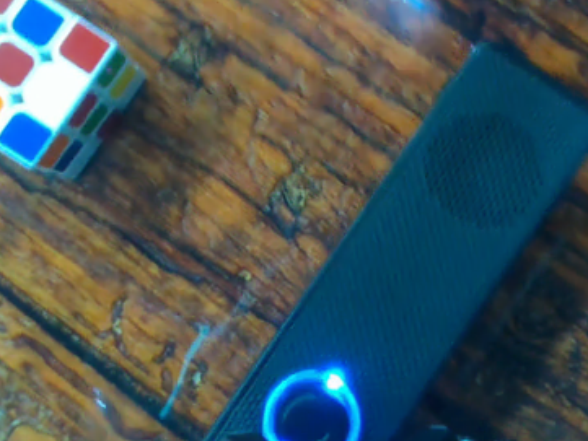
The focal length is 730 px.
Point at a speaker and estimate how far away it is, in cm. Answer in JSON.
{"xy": [504, 140], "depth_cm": 28.0}
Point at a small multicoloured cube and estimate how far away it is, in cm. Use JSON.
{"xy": [23, 74], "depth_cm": 26.4}
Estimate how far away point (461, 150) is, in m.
0.280
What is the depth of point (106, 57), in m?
0.267
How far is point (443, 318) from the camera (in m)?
0.279
